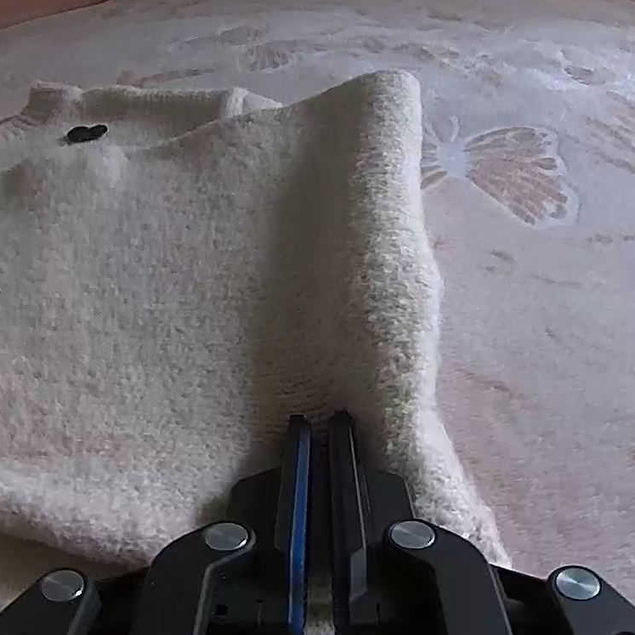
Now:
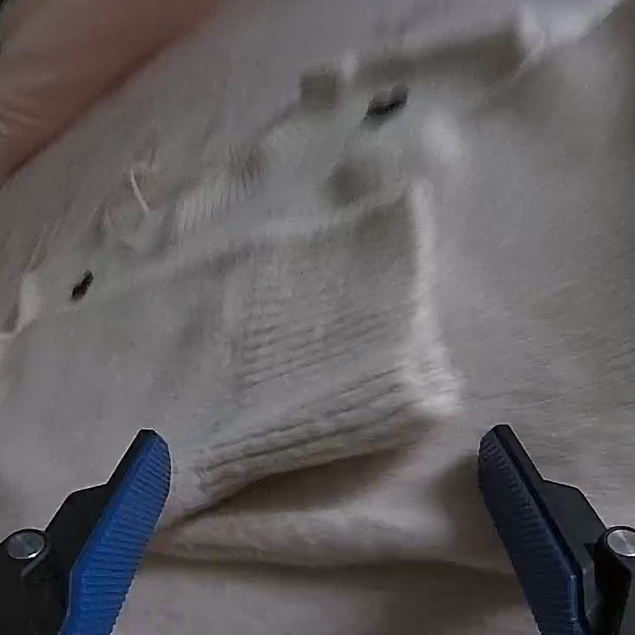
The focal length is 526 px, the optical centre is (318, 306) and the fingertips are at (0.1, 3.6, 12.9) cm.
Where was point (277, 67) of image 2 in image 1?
[25, 86]
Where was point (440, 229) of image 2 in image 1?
[65, 236]
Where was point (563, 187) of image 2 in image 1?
[188, 230]
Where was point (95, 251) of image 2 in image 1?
out of view
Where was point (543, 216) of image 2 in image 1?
[159, 244]
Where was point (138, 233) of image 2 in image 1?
out of view
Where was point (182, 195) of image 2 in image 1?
out of view
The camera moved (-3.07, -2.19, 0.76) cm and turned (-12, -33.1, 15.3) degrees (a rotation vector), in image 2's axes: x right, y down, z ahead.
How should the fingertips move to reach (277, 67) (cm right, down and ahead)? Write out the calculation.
Same point in image 1: (25, 86)
Lens distortion: too large to triangulate
Depth by eye: about 31.6 cm
Right of the camera: about -2.7 cm
Down from the camera: about -15.5 cm
From the fingertips = (right, down, depth) - fingertips = (-2.7, -15.5, 31.6) - (0.1, 3.6, 12.9) = (-2.8, -19.1, 18.7) cm
Between the fingers? no
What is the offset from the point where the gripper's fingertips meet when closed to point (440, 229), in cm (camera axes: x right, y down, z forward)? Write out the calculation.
Same point in image 1: (65, 236)
Lens distortion: too large to triangulate
Depth by eye: about 15.6 cm
Right of the camera = (x - centre x) * depth / focal length = (440 - 318) * 15.6 / 526 = 3.6 cm
Down from the camera = (y - centre y) * depth / focal length = (229 - 306) * 15.6 / 526 = -2.3 cm
From the fingertips = (right, down, depth) - fingertips = (3.6, -2.3, 15.6) - (0.1, 3.6, 12.9) = (3.5, -5.9, 2.7) cm
Between the fingers? no
